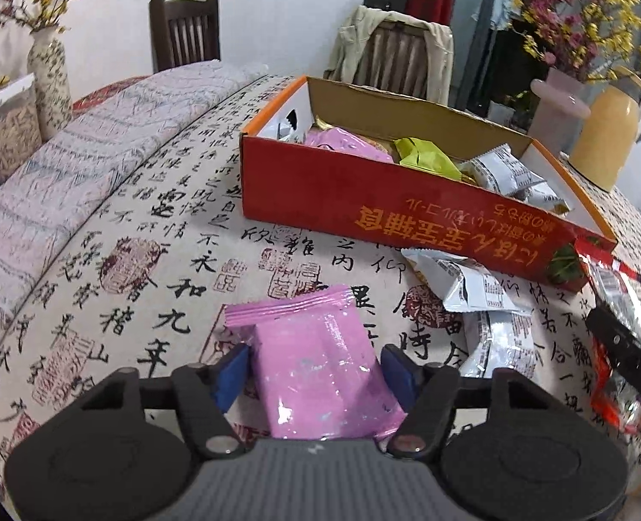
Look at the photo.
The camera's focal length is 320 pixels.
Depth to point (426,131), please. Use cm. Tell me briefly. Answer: Point (426,131) sits about 38.0 centimetres away.
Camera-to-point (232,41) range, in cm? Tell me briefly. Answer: Approximately 121.1 centimetres.
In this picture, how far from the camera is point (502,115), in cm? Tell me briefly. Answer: 289.7 centimetres.
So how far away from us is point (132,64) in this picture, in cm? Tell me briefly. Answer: Close to 62.2 centimetres.
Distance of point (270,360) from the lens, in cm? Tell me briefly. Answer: Looks like 13.2 centimetres.
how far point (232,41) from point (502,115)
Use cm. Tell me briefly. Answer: Approximately 302.6 centimetres.
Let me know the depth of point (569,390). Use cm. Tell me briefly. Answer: I'd say 16.3 centimetres.
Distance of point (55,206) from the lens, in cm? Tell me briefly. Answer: About 22.4 centimetres from the camera.
